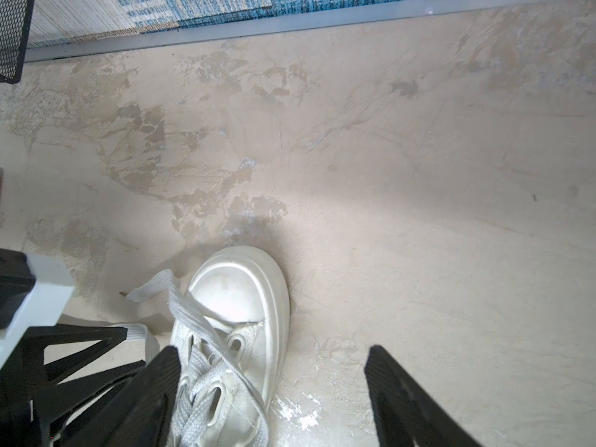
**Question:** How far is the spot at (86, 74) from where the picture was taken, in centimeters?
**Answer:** Approx. 31.8 cm

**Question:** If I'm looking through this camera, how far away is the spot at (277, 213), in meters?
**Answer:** Approx. 0.244 m

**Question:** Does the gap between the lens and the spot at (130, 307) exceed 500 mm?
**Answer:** No

